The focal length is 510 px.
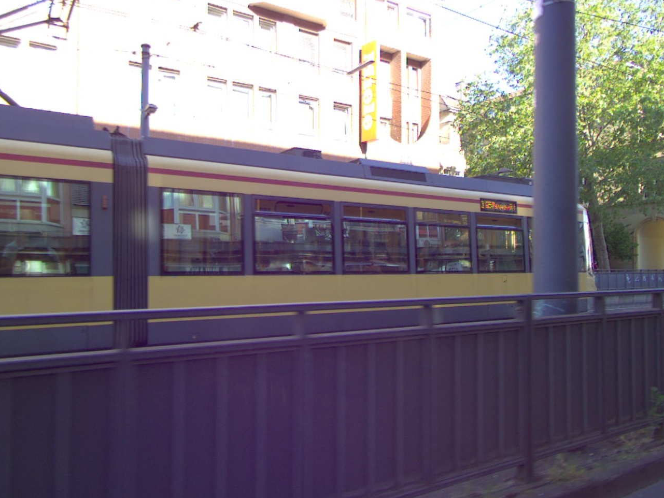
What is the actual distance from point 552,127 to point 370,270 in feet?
20.8

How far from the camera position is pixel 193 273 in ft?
24.6

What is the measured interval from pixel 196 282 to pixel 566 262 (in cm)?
553

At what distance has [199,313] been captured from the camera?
7606mm

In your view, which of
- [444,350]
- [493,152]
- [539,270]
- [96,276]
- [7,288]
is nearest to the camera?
[539,270]

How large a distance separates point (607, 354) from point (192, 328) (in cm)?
572

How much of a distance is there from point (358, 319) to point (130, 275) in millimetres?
4158

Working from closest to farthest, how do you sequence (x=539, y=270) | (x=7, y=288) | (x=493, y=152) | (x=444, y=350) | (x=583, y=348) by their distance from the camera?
(x=583, y=348) → (x=539, y=270) → (x=7, y=288) → (x=444, y=350) → (x=493, y=152)

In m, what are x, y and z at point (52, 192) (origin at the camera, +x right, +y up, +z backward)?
(-4.83, 0.94, -8.39)

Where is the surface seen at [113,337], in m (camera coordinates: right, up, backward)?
(-3.07, -1.19, -6.90)

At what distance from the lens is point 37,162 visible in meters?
6.39

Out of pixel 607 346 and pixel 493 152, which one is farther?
pixel 493 152

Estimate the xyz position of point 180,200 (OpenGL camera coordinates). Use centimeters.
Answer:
(-299, 91, -980)

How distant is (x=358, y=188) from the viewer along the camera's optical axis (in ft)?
31.4

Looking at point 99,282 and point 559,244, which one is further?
point 99,282

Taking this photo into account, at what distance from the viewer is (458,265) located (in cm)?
1108

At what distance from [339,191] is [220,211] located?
9.17 ft

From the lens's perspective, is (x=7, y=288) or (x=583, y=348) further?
(x=7, y=288)

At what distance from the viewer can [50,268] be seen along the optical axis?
254 inches

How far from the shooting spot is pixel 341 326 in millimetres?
9173

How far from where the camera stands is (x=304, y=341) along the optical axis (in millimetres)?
9496

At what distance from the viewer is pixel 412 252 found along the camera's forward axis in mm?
10197

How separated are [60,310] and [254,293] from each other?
292cm
